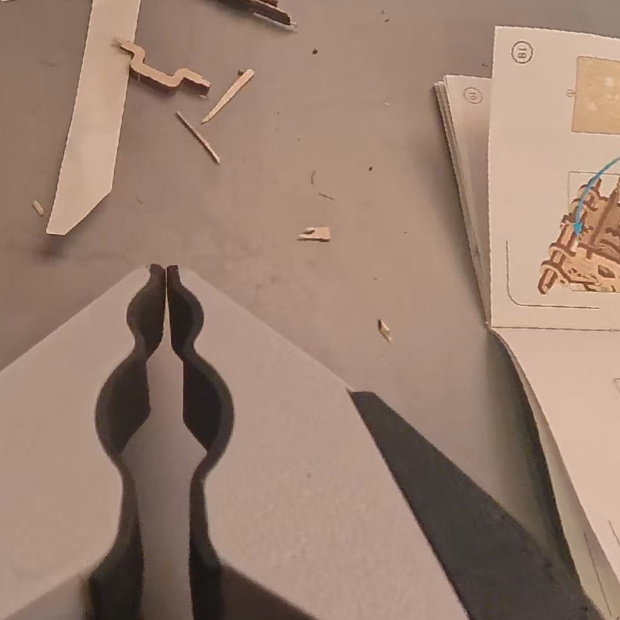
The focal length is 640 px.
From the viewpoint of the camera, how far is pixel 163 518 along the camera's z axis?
0.480 feet

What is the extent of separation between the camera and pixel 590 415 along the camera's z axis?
18.6cm

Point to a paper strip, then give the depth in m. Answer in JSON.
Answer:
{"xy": [95, 107], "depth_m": 0.183}

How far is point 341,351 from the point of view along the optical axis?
0.182 metres

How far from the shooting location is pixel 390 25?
0.786 feet

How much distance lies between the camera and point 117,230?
171 mm

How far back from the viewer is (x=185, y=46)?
8.05 inches

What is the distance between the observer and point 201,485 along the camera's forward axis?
0.078 meters
